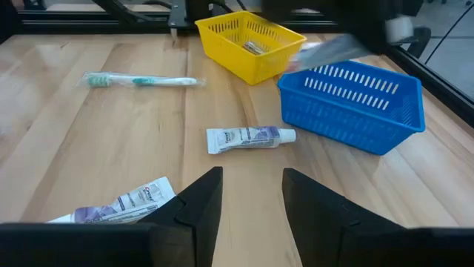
the blue slatted bin at (328, 103) horizontal side vs hand: Right
remaining stroke from the fingertips to the blue slatted bin at (328, 103): 156 millimeters
